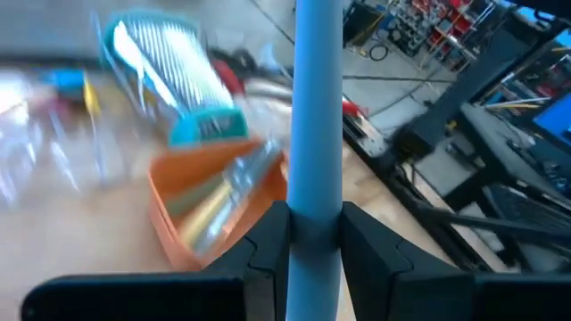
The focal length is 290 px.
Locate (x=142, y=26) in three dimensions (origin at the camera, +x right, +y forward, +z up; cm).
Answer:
(-21.5, 42.2, 20.2)

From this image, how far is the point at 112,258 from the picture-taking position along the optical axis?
0.308m

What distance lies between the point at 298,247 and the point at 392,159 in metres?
0.620

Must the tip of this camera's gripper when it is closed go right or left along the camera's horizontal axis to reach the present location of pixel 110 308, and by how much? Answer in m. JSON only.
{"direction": "left", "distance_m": 0.033}

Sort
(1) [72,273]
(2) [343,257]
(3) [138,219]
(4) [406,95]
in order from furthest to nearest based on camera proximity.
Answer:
(4) [406,95] > (3) [138,219] > (1) [72,273] > (2) [343,257]

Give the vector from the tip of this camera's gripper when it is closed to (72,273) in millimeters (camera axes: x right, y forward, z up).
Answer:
(-222, 172, -89)

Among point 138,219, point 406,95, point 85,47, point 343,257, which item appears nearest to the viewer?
point 343,257

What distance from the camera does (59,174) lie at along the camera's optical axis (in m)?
0.337

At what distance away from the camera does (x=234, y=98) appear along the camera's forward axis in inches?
21.77

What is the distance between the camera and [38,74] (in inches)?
15.97

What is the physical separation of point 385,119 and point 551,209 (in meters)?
2.490

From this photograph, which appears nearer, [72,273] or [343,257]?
[343,257]

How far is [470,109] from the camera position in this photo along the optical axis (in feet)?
3.214

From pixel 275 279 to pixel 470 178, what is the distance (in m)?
0.982

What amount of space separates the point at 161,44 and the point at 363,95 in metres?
3.198

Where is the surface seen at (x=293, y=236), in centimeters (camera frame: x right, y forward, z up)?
(0.2, 9.6, -2.5)

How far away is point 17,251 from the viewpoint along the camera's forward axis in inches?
10.74

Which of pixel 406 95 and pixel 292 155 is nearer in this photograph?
pixel 292 155

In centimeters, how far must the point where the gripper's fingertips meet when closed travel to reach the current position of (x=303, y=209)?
1.5

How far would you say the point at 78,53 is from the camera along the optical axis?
46.4 centimetres

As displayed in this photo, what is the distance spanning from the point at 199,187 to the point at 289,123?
32.0cm

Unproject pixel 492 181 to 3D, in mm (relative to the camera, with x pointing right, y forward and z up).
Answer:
(576, 803, -51)

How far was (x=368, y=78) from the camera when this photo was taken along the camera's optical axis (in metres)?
3.833

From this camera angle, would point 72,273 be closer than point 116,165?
Yes

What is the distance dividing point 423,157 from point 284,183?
1.153 feet

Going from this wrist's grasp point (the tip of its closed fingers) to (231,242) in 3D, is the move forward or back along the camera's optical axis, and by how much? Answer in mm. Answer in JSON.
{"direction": "forward", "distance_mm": 274}

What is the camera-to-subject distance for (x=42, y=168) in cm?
33.2
